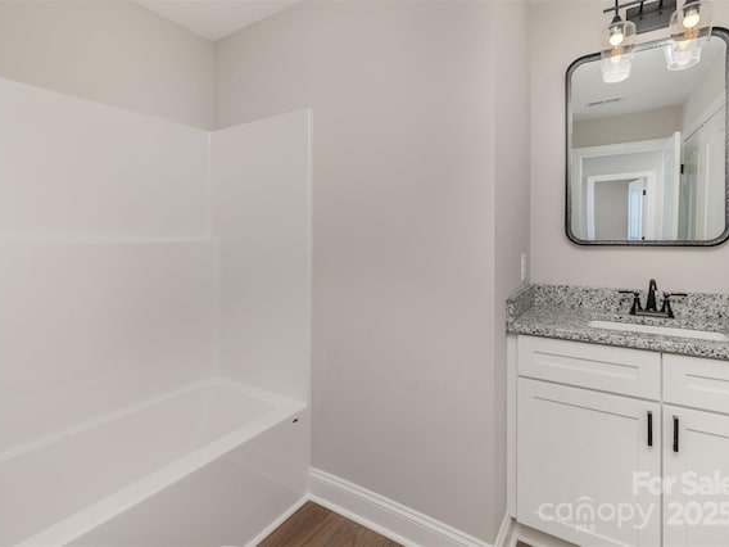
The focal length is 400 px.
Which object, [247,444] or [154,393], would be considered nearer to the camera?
[247,444]

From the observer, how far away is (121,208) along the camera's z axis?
6.51ft

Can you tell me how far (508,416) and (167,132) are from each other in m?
2.25

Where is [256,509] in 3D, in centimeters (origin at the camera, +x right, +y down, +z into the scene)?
(-48, 103, 174)

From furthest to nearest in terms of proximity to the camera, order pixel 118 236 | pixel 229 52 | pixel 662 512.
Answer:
pixel 229 52
pixel 118 236
pixel 662 512

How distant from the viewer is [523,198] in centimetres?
203

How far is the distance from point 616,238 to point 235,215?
6.71 feet

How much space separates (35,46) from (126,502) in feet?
6.29

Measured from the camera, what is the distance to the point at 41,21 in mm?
1726

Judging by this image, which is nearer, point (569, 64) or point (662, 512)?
point (662, 512)

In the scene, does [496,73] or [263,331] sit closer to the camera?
[496,73]

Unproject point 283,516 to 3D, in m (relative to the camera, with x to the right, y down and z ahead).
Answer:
(-0.39, 1.15, 1.87)

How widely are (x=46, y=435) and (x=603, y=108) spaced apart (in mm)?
3018

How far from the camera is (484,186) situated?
1.53 metres

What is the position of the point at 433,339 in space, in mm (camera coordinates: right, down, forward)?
(284, 276, 1667)

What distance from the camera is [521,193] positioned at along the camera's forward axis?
6.56ft

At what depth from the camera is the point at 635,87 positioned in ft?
6.44

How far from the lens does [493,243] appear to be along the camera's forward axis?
60.2 inches

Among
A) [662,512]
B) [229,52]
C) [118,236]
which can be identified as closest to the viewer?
[662,512]

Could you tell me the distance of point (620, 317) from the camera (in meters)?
1.89

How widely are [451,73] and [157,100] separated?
1619mm

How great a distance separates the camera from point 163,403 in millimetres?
2120

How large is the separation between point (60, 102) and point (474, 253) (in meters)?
1.90
